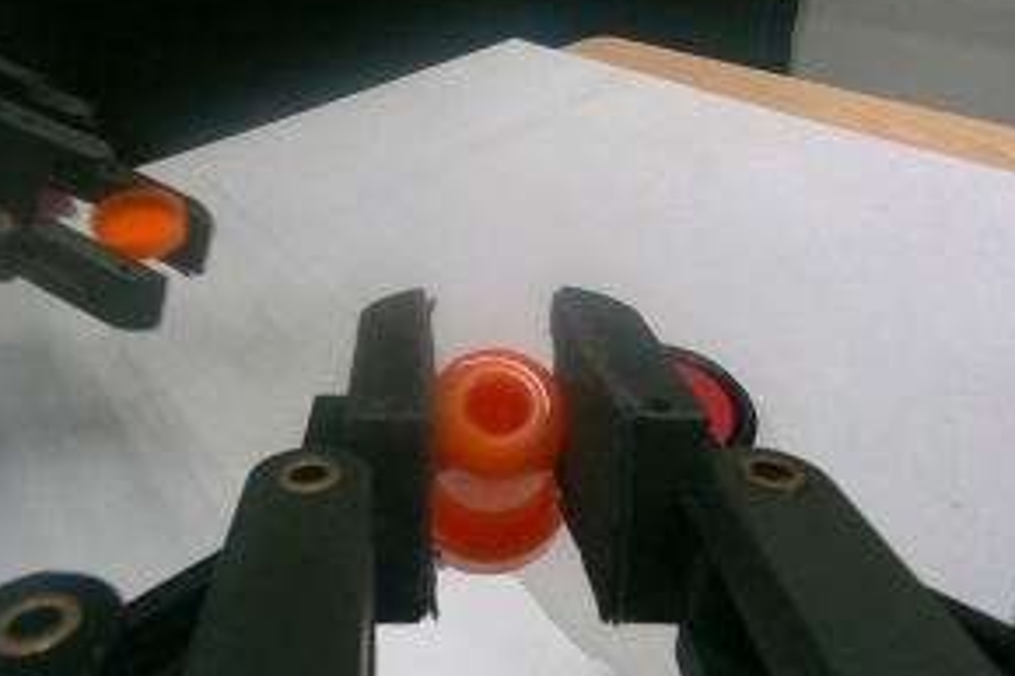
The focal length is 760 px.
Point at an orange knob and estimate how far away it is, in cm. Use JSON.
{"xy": [502, 401], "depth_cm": 9.5}
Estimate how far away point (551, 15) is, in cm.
95.4
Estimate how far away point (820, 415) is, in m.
0.257
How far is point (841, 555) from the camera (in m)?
0.059
